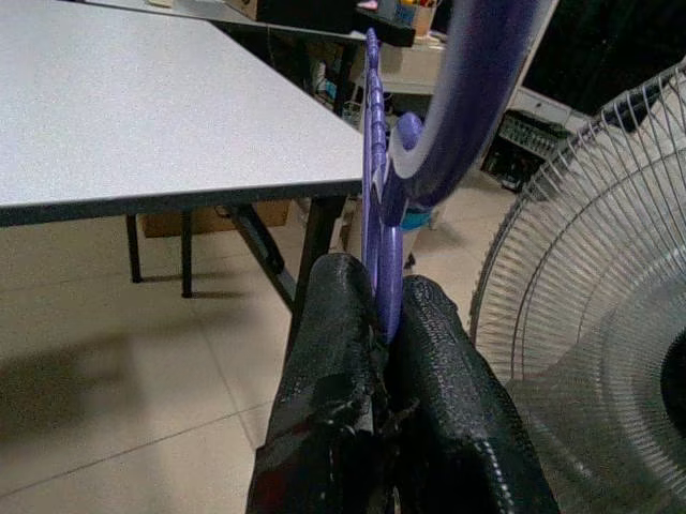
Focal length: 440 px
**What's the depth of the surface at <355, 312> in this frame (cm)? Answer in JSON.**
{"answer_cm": 7.0}

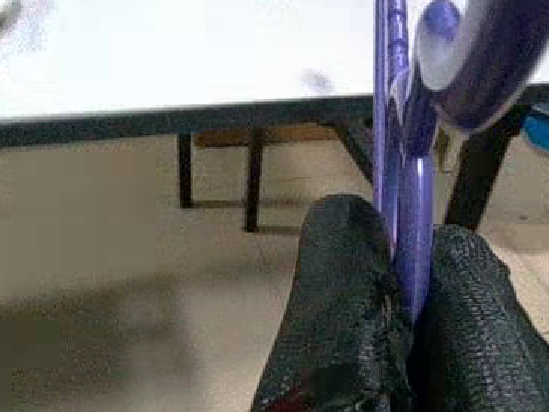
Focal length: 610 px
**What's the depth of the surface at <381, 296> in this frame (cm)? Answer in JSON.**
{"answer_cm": 6.7}

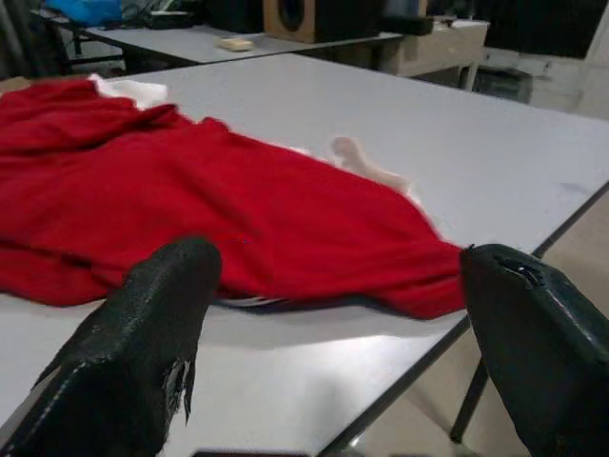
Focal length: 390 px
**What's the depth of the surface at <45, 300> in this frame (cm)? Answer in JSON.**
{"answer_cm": 19.7}

